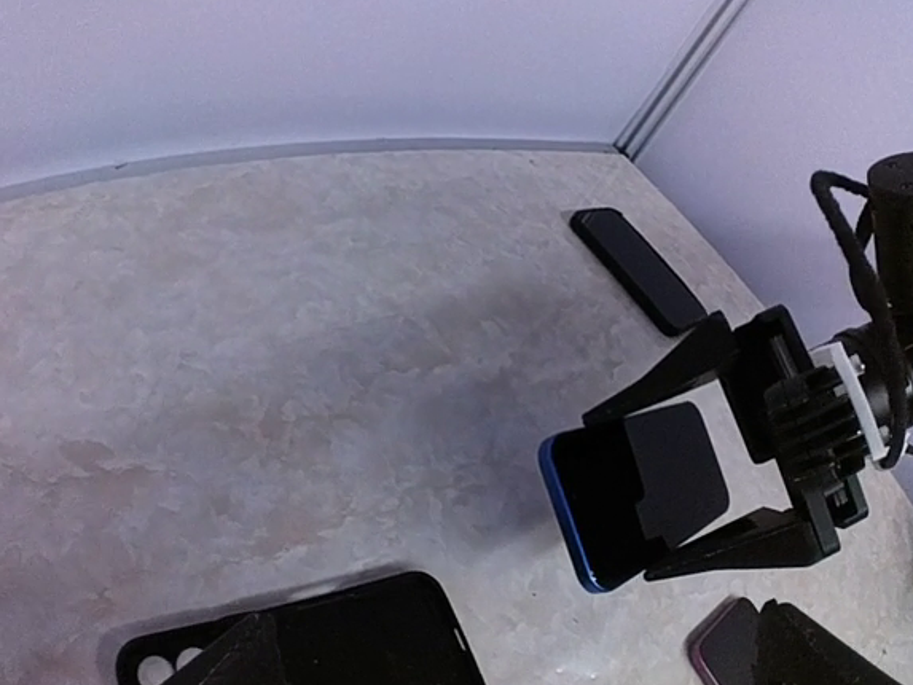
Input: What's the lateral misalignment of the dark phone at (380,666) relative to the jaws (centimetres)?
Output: 5.8 cm to the left
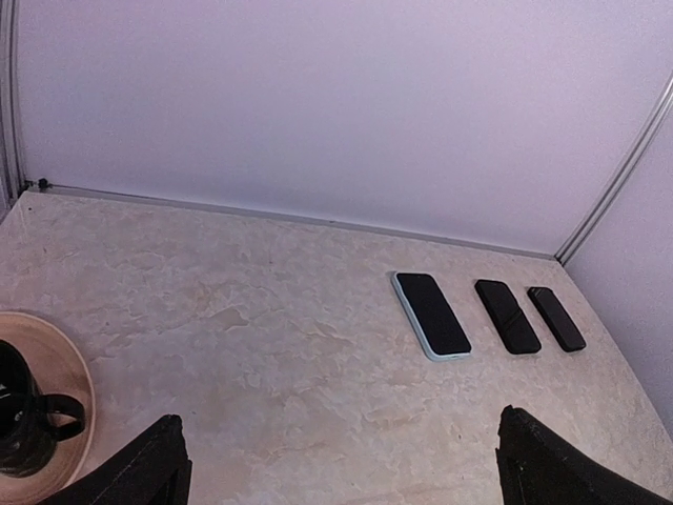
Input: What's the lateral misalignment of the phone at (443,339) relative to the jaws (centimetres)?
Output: 13.9 cm to the right
